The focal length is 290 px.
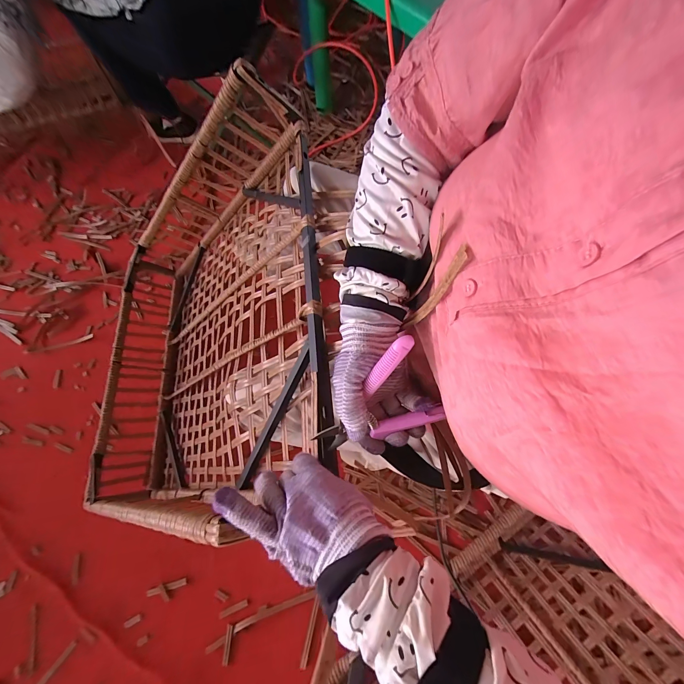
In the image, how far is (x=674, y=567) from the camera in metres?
0.10

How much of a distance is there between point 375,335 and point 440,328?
0.192 ft

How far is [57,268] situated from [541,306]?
1294 mm

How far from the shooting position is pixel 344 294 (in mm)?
276

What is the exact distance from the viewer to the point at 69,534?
670 mm

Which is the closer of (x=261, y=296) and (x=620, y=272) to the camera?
(x=620, y=272)

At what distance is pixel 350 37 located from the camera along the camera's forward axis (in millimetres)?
1180

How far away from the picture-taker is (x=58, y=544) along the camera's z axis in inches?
26.00

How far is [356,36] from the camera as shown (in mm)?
1189

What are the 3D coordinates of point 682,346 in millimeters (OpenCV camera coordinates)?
(124, 2, 105)

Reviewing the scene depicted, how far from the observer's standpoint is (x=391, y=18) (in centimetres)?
53.9

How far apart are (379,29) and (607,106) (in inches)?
62.53

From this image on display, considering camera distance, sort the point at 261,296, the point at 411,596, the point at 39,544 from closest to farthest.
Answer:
the point at 411,596 → the point at 261,296 → the point at 39,544

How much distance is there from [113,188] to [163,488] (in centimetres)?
102.5

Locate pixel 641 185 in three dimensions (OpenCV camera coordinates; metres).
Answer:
(0.112, -0.059, 0.108)

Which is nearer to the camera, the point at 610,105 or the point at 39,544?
the point at 610,105

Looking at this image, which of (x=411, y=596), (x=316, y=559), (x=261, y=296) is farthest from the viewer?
(x=261, y=296)

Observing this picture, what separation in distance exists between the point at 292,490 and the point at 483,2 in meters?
0.35

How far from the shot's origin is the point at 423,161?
238 mm

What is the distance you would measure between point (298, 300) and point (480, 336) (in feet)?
1.08

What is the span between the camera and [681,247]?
0.315 feet

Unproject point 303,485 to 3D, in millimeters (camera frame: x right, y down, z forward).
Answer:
(-31, 117, 235)

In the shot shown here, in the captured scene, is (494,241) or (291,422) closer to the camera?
(494,241)
